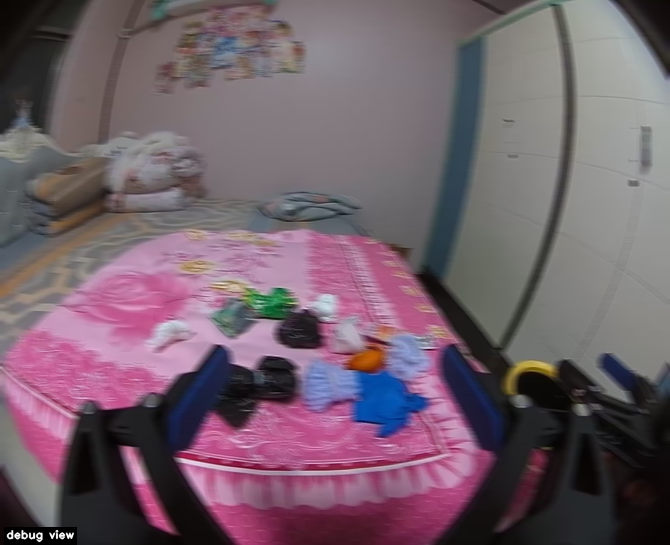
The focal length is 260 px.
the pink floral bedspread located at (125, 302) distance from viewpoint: 38.9 cm
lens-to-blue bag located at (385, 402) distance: 27.9 cm
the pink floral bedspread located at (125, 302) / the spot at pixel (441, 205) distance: 196.4 cm
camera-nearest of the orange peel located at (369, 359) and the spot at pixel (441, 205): The orange peel located at (369, 359)
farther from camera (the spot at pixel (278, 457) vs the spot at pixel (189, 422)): The spot at pixel (278, 457)
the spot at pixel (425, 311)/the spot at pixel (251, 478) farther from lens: The spot at pixel (425, 311)
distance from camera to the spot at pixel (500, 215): 113.1 cm
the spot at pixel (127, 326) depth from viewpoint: 33.6 cm
